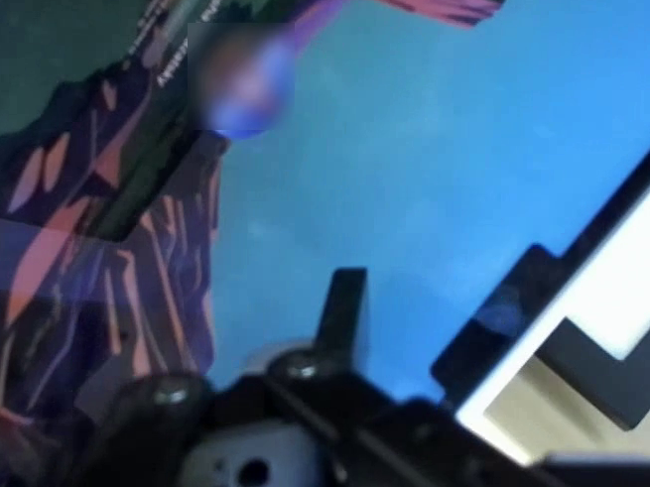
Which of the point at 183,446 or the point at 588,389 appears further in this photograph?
the point at 588,389

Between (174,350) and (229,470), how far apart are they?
8.4cm

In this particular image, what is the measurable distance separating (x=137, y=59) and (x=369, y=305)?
0.100 metres

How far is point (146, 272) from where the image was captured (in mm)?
203

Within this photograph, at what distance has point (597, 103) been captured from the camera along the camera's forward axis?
5.59 inches

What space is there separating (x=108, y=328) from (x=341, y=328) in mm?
100

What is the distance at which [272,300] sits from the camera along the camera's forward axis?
0.181 m

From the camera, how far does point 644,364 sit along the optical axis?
242 mm

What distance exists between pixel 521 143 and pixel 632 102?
0.079 feet

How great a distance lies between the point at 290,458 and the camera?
117mm

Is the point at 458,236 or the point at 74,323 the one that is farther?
the point at 74,323

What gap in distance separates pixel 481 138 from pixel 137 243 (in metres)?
0.100

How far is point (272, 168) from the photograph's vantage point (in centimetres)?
18.3

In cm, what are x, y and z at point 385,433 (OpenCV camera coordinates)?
(0.8, 2.4, 9.2)

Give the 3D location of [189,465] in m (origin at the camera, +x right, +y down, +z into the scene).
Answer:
(-0.017, 0.029, 0.100)

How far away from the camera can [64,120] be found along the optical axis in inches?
8.77

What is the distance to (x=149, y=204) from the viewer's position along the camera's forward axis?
203mm

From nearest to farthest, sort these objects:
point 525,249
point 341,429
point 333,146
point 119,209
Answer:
1. point 341,429
2. point 525,249
3. point 333,146
4. point 119,209

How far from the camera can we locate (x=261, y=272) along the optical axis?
0.183m

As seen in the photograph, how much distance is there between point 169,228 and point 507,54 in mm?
99

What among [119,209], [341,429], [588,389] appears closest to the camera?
[341,429]

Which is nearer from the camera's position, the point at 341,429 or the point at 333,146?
the point at 341,429

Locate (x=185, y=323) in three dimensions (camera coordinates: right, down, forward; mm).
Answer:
(-35, 20, 195)
